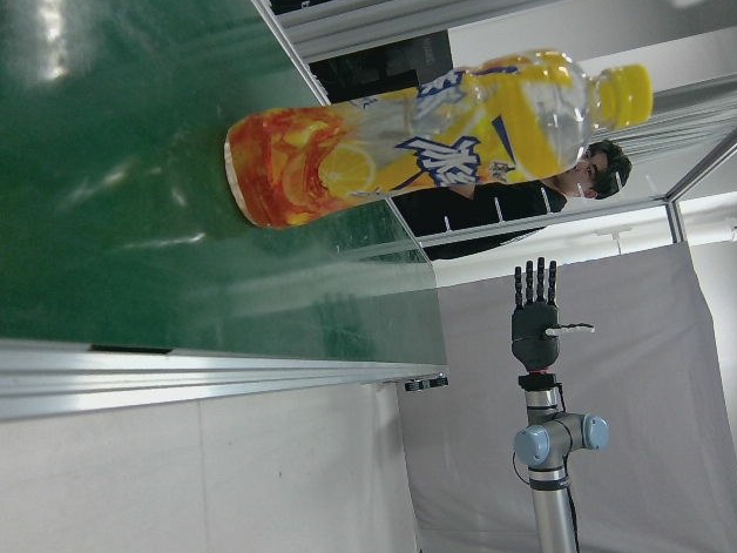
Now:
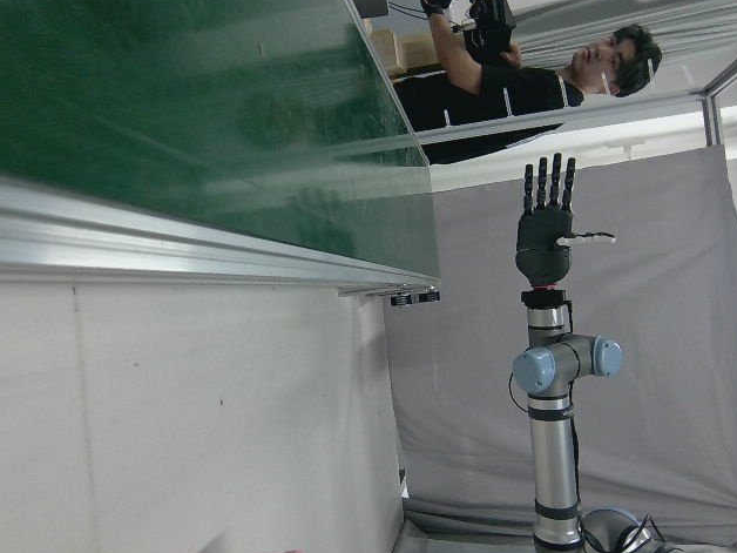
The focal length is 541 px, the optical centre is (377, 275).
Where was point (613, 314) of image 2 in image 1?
[604, 393]
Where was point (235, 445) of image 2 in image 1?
[289, 510]
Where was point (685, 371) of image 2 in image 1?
[674, 444]
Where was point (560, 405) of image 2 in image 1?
[557, 476]
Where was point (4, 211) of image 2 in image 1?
[278, 370]
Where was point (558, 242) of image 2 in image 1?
[546, 332]
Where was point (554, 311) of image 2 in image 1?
[548, 393]
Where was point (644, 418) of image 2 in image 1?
[641, 490]
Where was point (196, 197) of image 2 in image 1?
[322, 347]
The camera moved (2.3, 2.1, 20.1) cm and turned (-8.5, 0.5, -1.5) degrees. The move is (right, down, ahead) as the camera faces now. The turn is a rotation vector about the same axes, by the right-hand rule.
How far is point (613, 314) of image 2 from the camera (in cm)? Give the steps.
Same point in image 1: (604, 393)
Lens distortion: small
Without the rotation = (604, 393) rotated by (8.5, -0.5, 1.5) degrees = (592, 316)
Parallax in x = 592 - 613 = -21 px
Pixels from centre = 592 - 377 = 215 px
Depth = (focal length * move right - pixels from centre * move ahead) / parallax = (541 * 2.3 - 215 * 20.1) / (-21) = (1244.3 - 4321.5) / (-21) = -3077.2 / (-21) = 146.5 cm
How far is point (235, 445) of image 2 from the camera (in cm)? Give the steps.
Same point in image 1: (289, 510)
Lens distortion: small
Without the rotation = (289, 510) rotated by (8.5, -0.5, 1.5) degrees = (284, 418)
Parallax in x = 284 - 235 = 49 px
Pixels from centre = 284 - 377 = -93 px
Depth = (focal length * move right - pixels from centre * move ahead) / parallax = (541 * 2.3 - (-93) * 20.1) / 49 = (1244.3 - (-1869.3)) / 49 = 3113.6 / 49 = 63.5 cm
